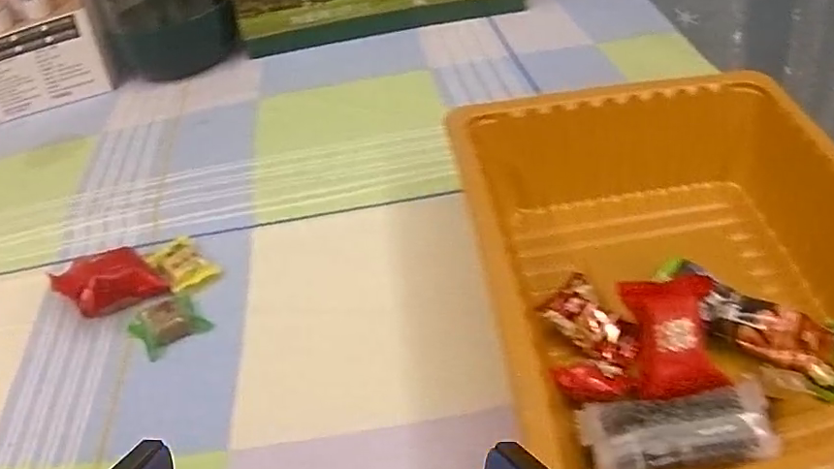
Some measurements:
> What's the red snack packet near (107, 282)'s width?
37 mm
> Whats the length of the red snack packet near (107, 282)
55 mm
